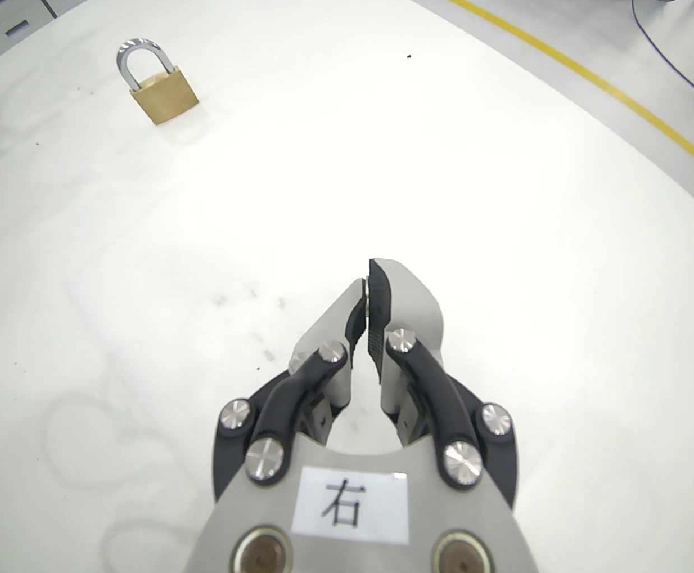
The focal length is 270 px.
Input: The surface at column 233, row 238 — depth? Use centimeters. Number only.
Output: 19
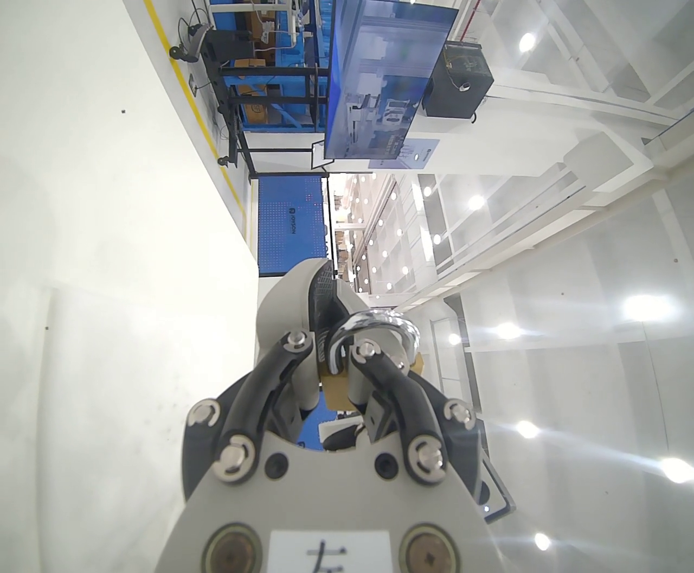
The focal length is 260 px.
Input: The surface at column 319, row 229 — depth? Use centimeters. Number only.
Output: 356
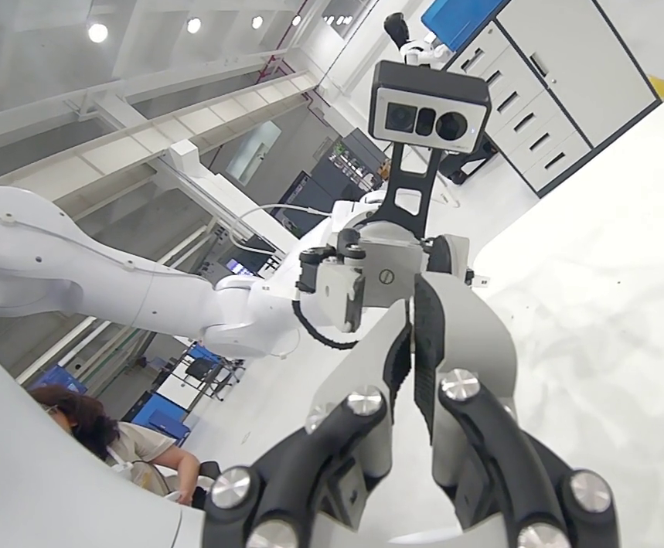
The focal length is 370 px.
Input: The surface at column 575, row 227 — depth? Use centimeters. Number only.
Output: 39
